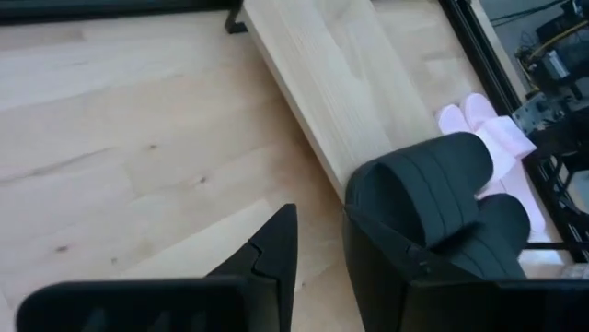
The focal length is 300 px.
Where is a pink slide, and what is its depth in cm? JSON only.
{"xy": [475, 118], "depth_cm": 51.1}
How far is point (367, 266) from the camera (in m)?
0.08
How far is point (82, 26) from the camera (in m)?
0.25
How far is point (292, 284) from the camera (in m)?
0.08
